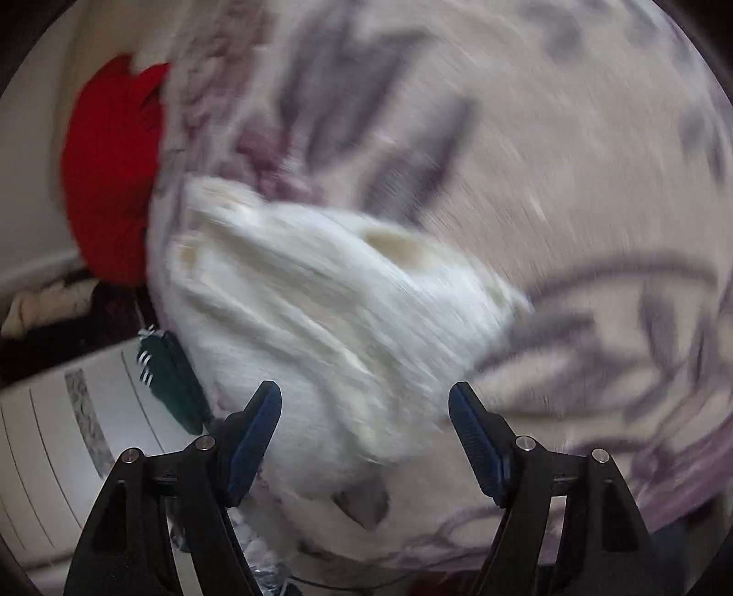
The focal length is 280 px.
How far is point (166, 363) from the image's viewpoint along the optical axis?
0.714 m

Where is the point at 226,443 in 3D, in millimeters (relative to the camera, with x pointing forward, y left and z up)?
(74, 43, -41)

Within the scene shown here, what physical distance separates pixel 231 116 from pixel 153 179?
54.7 centimetres

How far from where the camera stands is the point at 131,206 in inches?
24.28

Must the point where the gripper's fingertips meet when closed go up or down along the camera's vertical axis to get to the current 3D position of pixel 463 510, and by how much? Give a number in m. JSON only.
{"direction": "down", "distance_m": 0.137}

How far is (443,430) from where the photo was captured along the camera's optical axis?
0.631 ft

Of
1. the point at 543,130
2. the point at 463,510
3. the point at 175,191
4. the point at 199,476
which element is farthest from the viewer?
the point at 175,191

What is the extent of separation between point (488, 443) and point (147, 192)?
99.7 cm

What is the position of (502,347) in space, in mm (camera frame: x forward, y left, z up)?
(165, -91, -23)

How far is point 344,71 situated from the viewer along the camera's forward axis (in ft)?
0.681

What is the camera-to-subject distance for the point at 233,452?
7.1 cm

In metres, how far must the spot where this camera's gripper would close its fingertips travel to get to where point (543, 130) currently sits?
0.210

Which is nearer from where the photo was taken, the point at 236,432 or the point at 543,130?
the point at 236,432

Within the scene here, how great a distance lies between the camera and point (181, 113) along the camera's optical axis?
1.465ft

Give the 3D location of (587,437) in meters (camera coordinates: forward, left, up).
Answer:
(0.131, -0.153, -0.086)

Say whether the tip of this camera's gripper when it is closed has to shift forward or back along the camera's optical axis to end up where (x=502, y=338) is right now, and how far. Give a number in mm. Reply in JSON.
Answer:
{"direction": "forward", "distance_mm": 35}

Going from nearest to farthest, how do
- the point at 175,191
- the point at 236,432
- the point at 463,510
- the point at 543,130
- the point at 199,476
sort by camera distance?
the point at 199,476 < the point at 236,432 < the point at 543,130 < the point at 463,510 < the point at 175,191

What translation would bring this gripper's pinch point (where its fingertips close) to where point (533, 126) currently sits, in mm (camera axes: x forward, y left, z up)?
(12, -122, 170)

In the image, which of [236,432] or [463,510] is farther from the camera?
[463,510]

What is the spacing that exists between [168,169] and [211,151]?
302 mm

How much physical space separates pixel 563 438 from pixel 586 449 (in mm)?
23

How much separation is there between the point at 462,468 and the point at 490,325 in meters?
0.116

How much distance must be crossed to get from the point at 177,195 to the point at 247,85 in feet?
1.068

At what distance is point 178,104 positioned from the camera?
45.8 cm

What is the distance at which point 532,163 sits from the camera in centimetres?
15.0

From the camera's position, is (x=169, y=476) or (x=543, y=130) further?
(x=543, y=130)

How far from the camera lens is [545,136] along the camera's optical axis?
0.139m
